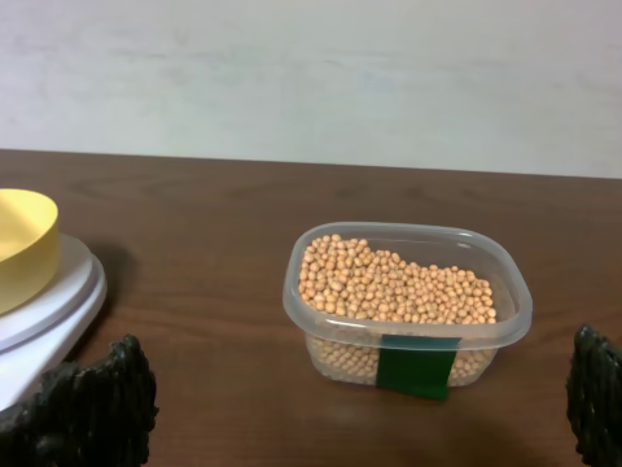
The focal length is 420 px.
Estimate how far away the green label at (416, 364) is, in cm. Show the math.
Physical span ≈ 4.7 cm
Opposite edges: (378, 360), (450, 369)
Span in the image = √((450 - 378)² + (369 - 360)²) = 73 px
Depth = focal length × physical span / span in the image = 420 × 4.7 / 73 = 27.0 cm
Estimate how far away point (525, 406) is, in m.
0.29
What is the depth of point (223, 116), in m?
0.58
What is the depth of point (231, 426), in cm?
26.0
